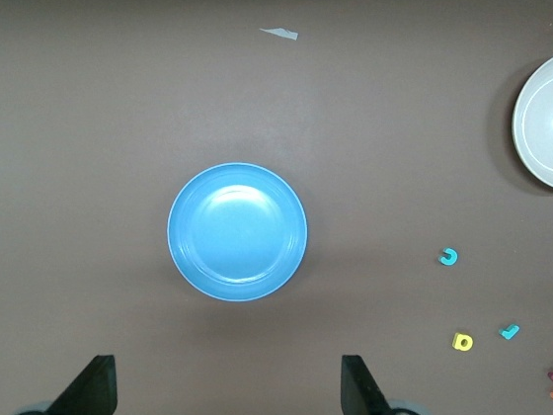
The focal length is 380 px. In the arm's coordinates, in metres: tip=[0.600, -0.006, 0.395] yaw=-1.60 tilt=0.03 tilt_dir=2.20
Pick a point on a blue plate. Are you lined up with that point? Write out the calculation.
Blue plate: at (236, 231)
Going straight down, the gripper lands at: (253, 232)
Error right in the image ≈ -0.025 m
Error up in the image ≈ 0.001 m
Image right, in the arm's axes = (cos(yaw), sin(yaw)) = (cos(-1.60), sin(-1.60)) = (-0.029, -1.000)
Image up, in the arm's axes = (-sin(yaw), cos(yaw)) = (1.000, -0.029)
Move = error right × image right + error up × image up = -0.025 × (-0.029, -1.000) + 0.001 × (1.000, -0.029) = (0.002, 0.025) m
Goal = tip + move = (0.600, -0.006) + (0.002, 0.025) = (0.602, 0.019) m
Distance to move = √(0.002² + 0.025²) = 0.025 m
Lined up (within 0.02 m)? 0.025 ≥ 0.02, so no
